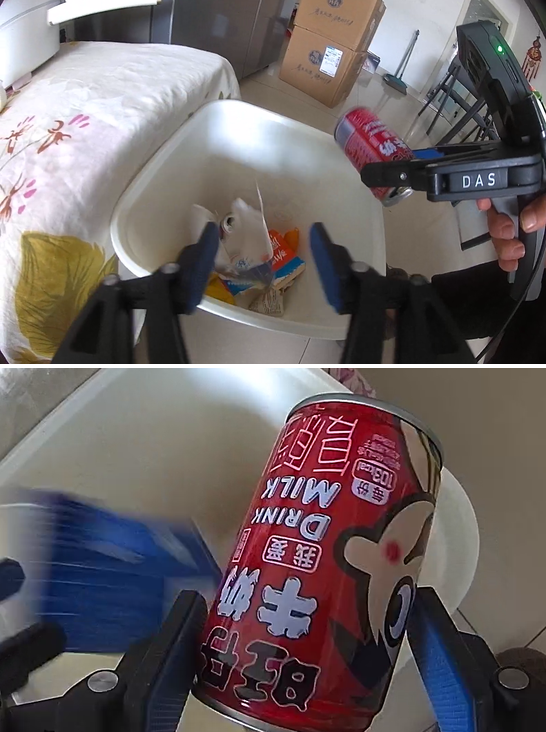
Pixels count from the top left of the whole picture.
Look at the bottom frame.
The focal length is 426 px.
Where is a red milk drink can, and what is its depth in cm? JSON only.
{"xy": [327, 529], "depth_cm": 9.7}
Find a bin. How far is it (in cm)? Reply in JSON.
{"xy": [168, 418], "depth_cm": 27.6}
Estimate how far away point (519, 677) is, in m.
0.075
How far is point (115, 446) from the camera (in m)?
0.257
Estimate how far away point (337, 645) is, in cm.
8.8
